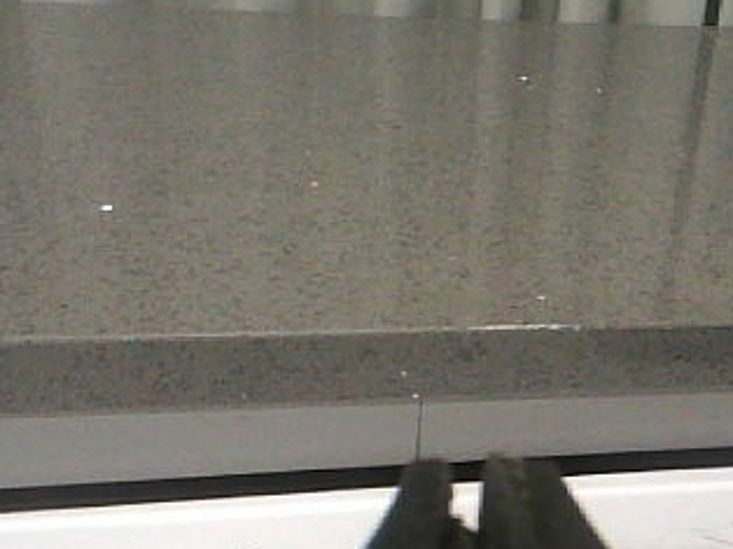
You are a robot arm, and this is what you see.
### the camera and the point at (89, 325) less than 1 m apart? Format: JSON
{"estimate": true}

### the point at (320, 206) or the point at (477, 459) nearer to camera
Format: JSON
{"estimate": "point at (477, 459)"}

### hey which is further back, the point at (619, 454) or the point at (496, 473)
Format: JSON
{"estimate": "point at (619, 454)"}

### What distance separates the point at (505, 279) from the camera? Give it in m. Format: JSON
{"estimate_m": 0.613}

